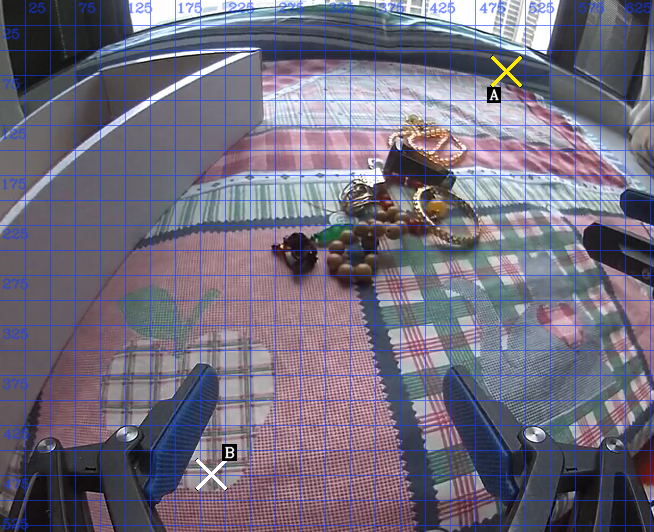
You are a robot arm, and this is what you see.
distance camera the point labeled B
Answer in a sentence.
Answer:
Seen from the camera, the point labeled B lies at a depth of 13.8 centimeters.
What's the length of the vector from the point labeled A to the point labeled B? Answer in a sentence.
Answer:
In the real scene, the point labeled A and the point labeled B are separated by 102.3 centimeters, point to point.
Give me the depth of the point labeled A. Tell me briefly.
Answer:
The point labeled A sits 66.3 centimeters from the camera.
